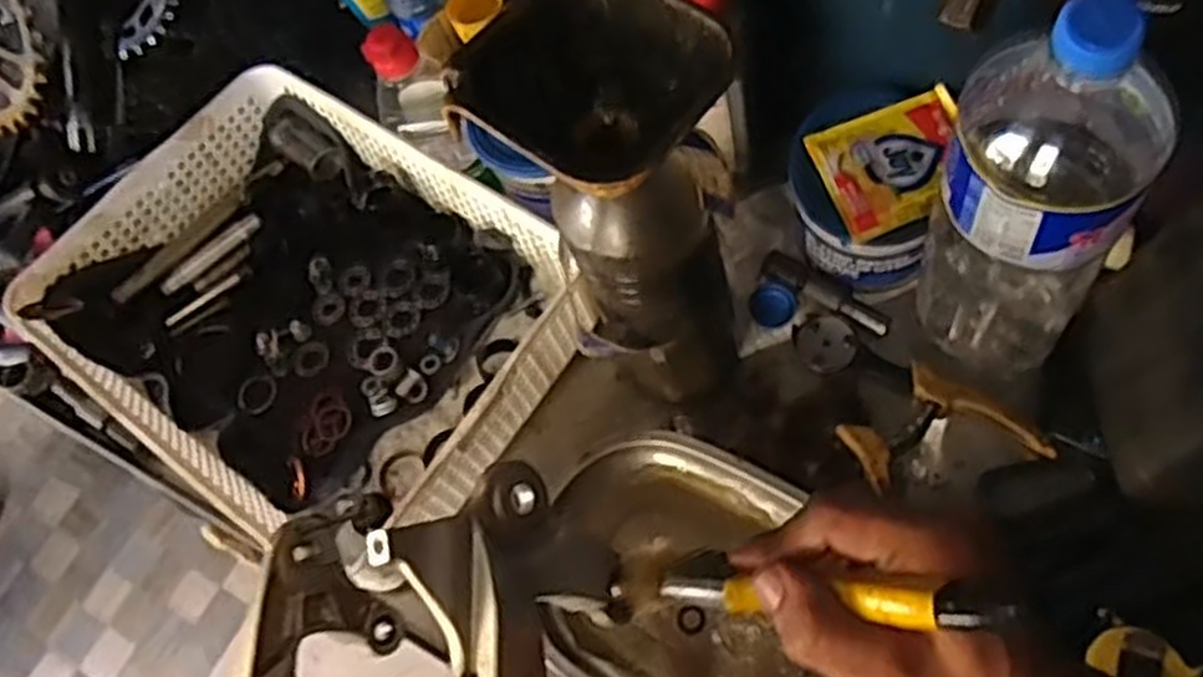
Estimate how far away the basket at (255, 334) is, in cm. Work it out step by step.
Edge pixels: (135, 165), (476, 484)
Actual span ≈ 31.9 cm
Span in the image = sqrt((476 - 135)^2 + (484 - 165)^2) = 467 px
Focal length ≈ 930 px
Depth = focal length * actual span / span in the image = 930 * 31.9 / 467 = 63.5 cm
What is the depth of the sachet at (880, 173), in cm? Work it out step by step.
Edge pixels: (813, 164), (957, 108)
Actual span ≈ 9.5 cm
Span in the image = sqrt((957 - 813)^2 + (164 - 108)^2) = 155 px
Depth = focal length * actual span / span in the image = 930 * 9.5 / 155 = 57.0 cm
